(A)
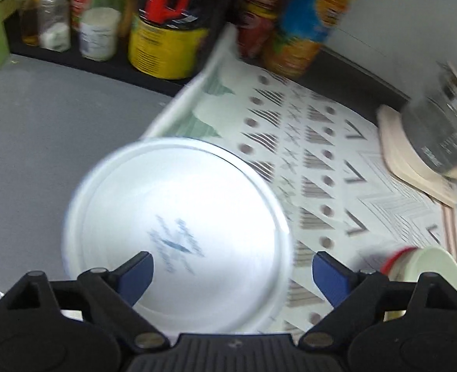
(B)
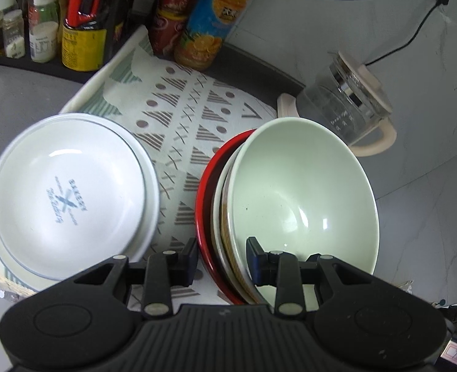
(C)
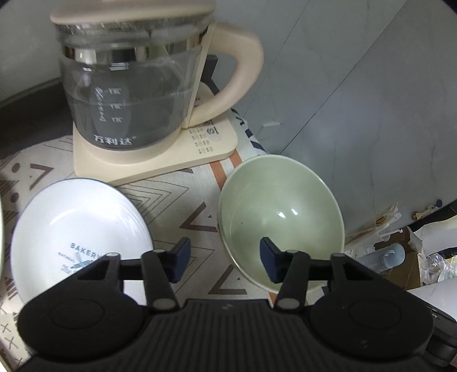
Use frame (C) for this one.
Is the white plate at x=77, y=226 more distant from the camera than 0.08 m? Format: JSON {"value": true}
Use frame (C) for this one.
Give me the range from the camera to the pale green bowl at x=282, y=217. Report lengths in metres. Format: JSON {"value_m": 0.259}
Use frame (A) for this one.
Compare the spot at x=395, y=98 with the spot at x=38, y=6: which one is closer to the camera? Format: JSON {"value": "spot at x=38, y=6"}
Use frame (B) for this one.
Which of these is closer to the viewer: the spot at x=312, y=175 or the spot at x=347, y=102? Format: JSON {"value": "spot at x=312, y=175"}
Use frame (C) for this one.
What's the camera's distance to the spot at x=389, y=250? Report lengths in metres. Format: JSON {"value_m": 0.432}
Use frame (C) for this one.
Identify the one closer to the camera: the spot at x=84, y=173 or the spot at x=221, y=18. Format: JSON {"value": "spot at x=84, y=173"}
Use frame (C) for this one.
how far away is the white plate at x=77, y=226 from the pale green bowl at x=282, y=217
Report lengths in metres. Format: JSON {"value_m": 0.243}
